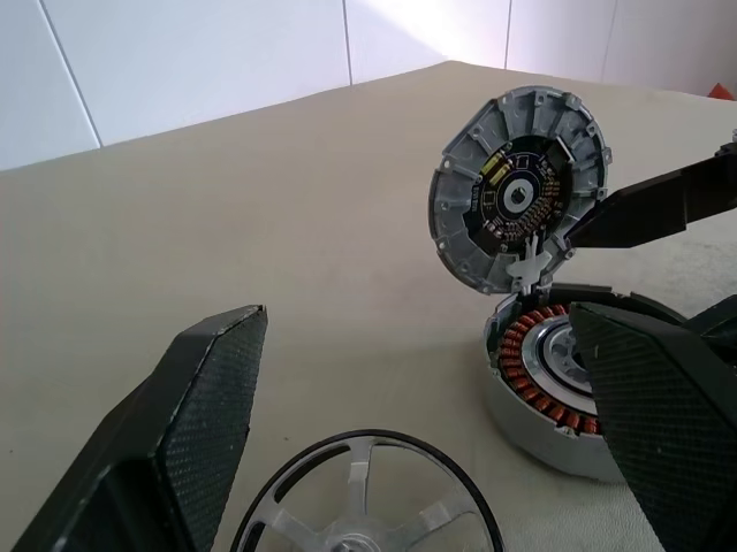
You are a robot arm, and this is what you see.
How far away from the viewer does the motor housing at pixel [542, 397] sit?
A: 4.7 cm
B: 8.9 cm
C: 16.8 cm
D: 32.0 cm
C
How far apart are pixel [703, 489] and the motor housing at pixel [542, 397] in real space, point to point?
A: 6.1 cm
B: 19.0 cm
C: 10.8 cm
D: 33.6 cm
C
From where this photo was taken, how far away is pixel [377, 423]?
A: 12.6 cm
B: 18.7 cm
B
